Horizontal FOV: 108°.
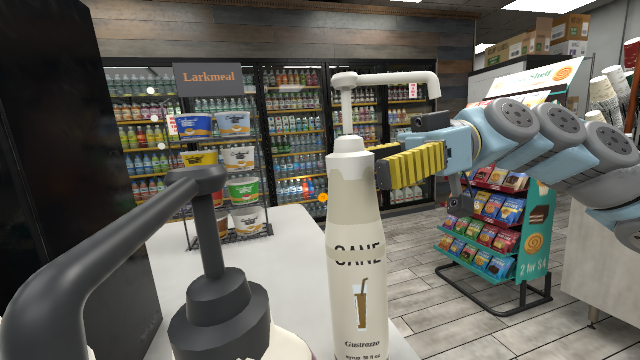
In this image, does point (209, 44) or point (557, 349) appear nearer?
point (557, 349)

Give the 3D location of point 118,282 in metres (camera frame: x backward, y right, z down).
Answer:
(-0.345, -0.298, 0.151)

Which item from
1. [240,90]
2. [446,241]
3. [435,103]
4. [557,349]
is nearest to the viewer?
[240,90]

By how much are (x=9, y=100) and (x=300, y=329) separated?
1.549ft

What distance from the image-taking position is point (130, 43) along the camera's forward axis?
2.228 m

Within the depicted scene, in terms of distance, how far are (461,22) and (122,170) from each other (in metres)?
4.145

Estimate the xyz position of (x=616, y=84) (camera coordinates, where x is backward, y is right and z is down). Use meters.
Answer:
(-1.235, 1.570, -0.506)

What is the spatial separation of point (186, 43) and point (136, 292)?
106.90 inches

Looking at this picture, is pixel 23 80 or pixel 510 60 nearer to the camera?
pixel 23 80

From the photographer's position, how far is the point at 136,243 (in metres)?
0.066

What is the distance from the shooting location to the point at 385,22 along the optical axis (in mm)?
2872

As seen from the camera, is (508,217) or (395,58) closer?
(508,217)

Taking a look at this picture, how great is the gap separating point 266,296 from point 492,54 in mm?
4127

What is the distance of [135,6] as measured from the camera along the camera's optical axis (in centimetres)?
219.4

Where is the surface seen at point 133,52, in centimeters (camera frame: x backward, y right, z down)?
(-224.5, -179.5, -122.7)

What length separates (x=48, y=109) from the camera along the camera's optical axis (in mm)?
264

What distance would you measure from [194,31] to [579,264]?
352.9cm

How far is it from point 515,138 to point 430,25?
11.754 ft

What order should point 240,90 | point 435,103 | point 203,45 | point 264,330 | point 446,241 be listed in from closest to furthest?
point 264,330, point 240,90, point 446,241, point 203,45, point 435,103

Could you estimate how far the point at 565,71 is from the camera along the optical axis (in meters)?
1.420

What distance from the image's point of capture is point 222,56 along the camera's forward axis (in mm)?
2454

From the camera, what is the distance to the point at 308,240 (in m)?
0.769

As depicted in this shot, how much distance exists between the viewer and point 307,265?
62.1 centimetres
